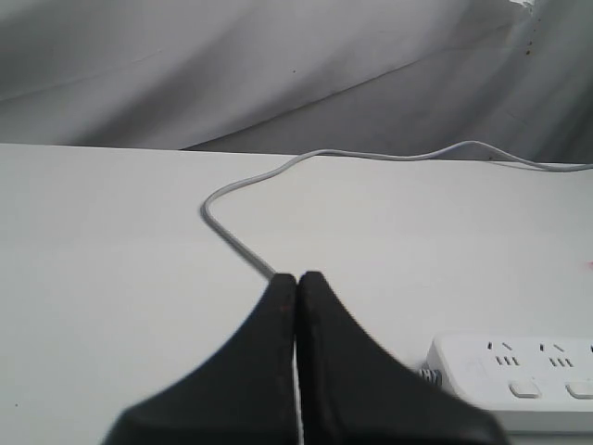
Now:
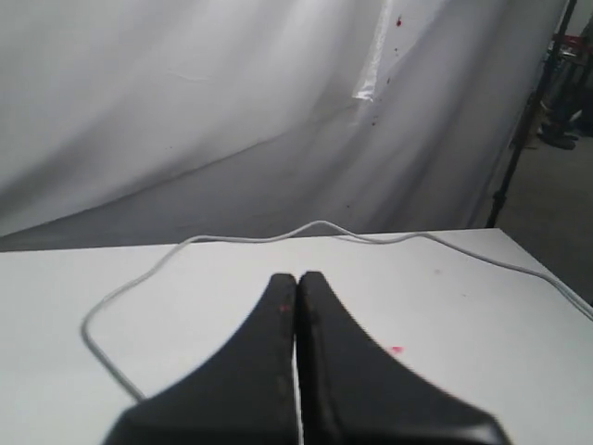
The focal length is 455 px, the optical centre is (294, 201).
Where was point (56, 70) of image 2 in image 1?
out of view
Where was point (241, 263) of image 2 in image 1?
[377, 174]
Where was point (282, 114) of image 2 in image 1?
[418, 34]
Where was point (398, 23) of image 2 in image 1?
out of view
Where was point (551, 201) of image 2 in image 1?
out of view
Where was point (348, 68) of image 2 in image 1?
out of view
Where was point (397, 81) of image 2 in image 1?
out of view
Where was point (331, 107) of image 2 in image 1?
[477, 27]
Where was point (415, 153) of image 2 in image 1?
[580, 93]
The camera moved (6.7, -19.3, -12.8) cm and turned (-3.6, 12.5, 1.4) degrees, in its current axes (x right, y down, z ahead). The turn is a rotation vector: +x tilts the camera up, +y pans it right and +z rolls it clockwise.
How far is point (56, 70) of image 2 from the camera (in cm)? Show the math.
Match in image 1: out of view, so can't triangulate
Depth by eye ≈ 81.6 cm
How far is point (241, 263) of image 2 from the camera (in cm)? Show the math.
Match in image 1: (377, 174)
Lens distortion: small
Corrected for the turn = (377, 174) rotated by (3.6, -12.5, -1.4) degrees = (276, 145)
Parallax in y = 145 − 263 = -118 px
Pixels from centre = 145 − 201 = -56 px
Depth = (focal length × move down − pixels from centre × move ahead) ÷ parallax = (455 × (-19.3) − (-56) × (-12.8)) ÷ (-118) = (-8781.5 − 716.8) ÷ (-118) = -9498.3 ÷ (-118) = 80.5 cm
